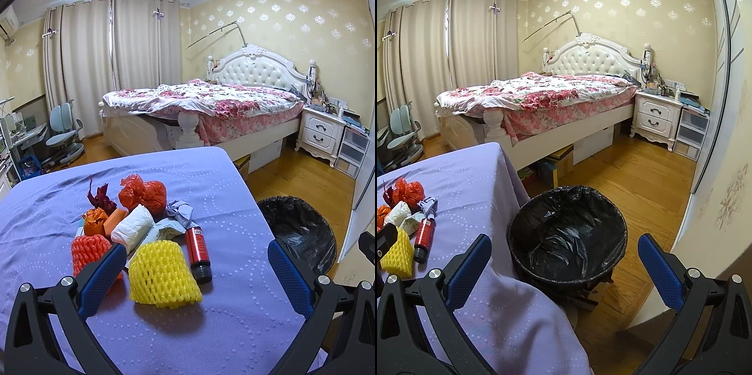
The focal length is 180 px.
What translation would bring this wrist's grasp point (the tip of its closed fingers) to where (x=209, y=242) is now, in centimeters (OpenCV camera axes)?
(2.3, 3.1, 9.3)

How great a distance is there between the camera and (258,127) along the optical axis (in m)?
1.117

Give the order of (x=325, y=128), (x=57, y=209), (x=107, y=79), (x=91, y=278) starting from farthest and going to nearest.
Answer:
(x=107, y=79), (x=325, y=128), (x=57, y=209), (x=91, y=278)

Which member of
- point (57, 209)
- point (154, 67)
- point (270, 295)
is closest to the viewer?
point (270, 295)

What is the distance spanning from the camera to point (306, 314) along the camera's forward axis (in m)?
0.048

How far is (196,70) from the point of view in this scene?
2.930 metres

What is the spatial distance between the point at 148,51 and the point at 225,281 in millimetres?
3355

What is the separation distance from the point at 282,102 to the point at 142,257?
5.321 ft

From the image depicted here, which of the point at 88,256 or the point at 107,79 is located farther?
the point at 107,79

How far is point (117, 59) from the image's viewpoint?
212.8 centimetres

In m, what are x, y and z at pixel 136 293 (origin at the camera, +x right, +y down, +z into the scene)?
(-0.051, 0.101, 0.143)

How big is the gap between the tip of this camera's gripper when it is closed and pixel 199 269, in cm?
6.8

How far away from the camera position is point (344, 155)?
4.362 feet

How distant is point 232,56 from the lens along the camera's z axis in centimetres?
217.9

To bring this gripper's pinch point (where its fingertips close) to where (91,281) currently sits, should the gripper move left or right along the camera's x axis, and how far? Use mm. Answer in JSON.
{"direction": "left", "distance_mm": 52}

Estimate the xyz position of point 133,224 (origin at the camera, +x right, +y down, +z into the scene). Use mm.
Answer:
(-67, 45, 209)

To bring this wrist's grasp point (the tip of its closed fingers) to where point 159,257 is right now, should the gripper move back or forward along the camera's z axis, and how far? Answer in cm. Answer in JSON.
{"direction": "forward", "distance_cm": 2.4}

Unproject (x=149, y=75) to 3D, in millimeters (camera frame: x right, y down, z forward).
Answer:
(-685, -1951, 2606)

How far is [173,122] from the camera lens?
2.554 ft

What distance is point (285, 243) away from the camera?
42.4 cm

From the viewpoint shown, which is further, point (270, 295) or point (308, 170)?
point (308, 170)

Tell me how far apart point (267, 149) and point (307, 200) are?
1.851ft

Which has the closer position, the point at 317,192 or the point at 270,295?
the point at 270,295

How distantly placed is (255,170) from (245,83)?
1616mm

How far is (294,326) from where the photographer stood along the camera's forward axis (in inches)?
4.44

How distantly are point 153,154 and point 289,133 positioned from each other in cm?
164.0

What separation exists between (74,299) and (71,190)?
1.234ft
